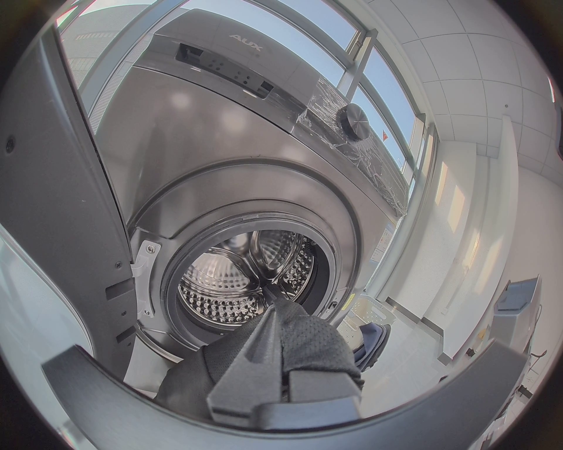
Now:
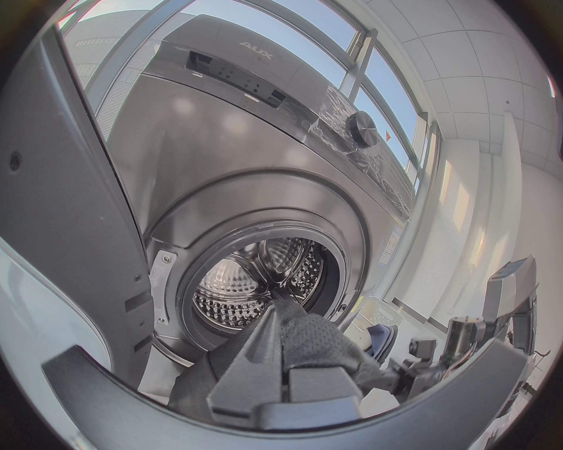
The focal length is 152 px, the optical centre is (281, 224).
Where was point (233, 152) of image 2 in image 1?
[219, 141]
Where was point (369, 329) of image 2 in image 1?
[361, 327]
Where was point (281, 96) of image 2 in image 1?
[269, 86]
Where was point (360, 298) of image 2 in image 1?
[351, 296]
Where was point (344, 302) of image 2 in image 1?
[334, 300]
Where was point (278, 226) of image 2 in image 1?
[264, 218]
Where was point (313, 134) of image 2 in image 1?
[301, 124]
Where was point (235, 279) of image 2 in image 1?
[227, 275]
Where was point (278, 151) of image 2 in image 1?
[265, 141]
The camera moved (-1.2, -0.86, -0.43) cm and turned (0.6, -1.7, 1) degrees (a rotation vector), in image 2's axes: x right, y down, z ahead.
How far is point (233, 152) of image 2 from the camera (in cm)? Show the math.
Match in image 1: (219, 141)
Lens distortion: too large to triangulate
Depth by eye ≈ 15.0 cm
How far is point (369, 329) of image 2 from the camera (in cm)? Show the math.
Match in image 1: (361, 327)
Lens distortion: too large to triangulate
Depth by eye ≈ 50.4 cm
